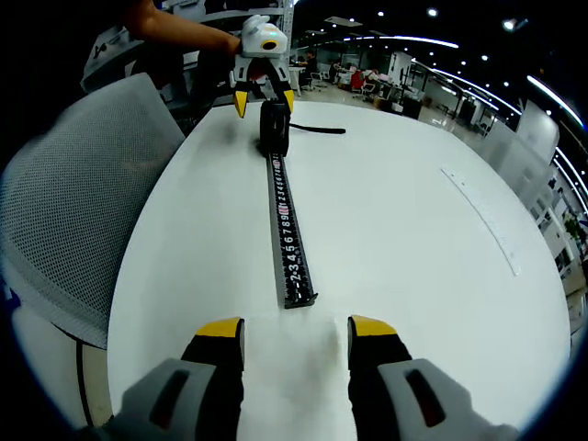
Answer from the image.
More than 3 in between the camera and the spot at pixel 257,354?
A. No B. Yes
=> B. Yes
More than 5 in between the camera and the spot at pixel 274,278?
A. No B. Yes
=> B. Yes
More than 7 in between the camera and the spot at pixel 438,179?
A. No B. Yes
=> B. Yes
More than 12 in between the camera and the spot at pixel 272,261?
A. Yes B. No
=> B. No
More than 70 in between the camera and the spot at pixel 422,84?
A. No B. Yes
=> B. Yes
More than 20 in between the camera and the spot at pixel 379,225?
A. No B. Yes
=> A. No
